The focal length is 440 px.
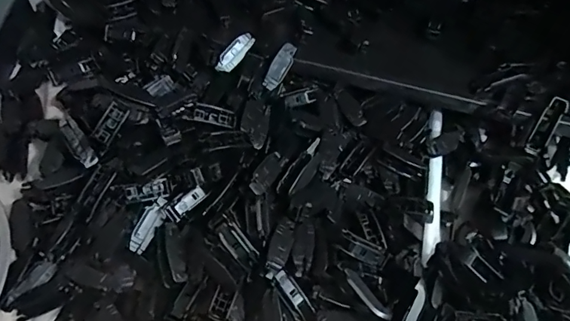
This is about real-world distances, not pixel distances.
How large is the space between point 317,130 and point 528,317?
22.4 cm

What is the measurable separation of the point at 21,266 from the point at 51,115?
0.523 ft

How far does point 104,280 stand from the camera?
1.132ft

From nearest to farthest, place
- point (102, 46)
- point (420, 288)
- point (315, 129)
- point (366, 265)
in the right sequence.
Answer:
point (420, 288) → point (366, 265) → point (315, 129) → point (102, 46)

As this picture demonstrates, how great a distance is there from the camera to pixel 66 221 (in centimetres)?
37.2

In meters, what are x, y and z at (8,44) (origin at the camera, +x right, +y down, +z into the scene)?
(-0.290, -0.122, 0.460)

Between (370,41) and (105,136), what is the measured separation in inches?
10.96

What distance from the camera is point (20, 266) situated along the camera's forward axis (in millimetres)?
362

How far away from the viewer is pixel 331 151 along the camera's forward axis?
0.413m

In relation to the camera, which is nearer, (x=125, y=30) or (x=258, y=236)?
(x=258, y=236)

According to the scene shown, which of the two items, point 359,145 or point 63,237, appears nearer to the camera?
point 63,237

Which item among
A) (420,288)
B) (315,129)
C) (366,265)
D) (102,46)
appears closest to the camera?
(420,288)

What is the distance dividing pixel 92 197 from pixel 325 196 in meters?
0.200

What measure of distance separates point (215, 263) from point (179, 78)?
0.189 meters

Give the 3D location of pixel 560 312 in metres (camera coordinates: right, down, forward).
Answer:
(0.216, 0.119, 0.344)

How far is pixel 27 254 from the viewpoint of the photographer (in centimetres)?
36.8

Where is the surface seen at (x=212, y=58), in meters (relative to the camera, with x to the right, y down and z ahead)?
(-0.071, -0.099, 0.429)

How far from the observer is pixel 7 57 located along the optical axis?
0.461 m

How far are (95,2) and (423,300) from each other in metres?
0.420

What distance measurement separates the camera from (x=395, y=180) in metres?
0.417

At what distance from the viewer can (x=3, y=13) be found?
0.464 metres

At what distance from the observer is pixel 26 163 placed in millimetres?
421

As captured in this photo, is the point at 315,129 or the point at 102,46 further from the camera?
the point at 102,46
